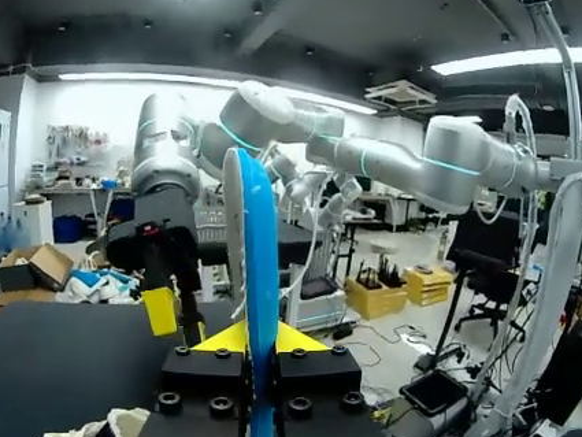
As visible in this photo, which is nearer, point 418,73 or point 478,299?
point 478,299

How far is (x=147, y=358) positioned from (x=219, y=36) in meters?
4.847

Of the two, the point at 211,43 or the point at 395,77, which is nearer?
the point at 211,43

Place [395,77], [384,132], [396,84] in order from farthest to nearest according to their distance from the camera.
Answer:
1. [384,132]
2. [395,77]
3. [396,84]

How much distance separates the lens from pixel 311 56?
469.5 cm

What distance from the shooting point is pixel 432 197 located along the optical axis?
1.687 feet

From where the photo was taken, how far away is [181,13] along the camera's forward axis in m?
3.168

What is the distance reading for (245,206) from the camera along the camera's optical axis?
0.303 feet

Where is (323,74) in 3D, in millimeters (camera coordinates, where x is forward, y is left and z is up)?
(4871, -653, 2646)

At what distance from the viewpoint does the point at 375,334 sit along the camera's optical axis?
1.981 m

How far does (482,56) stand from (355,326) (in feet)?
9.754

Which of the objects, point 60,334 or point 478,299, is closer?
point 60,334

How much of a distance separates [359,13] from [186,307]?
164.55 inches

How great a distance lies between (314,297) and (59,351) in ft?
5.247

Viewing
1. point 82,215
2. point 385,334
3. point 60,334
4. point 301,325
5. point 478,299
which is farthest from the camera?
point 82,215

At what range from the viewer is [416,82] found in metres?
4.508

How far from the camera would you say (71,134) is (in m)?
3.592

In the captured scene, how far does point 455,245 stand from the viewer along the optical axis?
4.833ft

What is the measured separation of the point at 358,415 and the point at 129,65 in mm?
4894

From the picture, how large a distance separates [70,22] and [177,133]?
4.769 meters

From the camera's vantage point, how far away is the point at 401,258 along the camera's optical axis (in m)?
4.020

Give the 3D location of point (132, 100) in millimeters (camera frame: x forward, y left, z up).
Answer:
(3952, 2563, 1954)

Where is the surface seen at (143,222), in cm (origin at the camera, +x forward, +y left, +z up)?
(28.5, 15.9, -0.5)
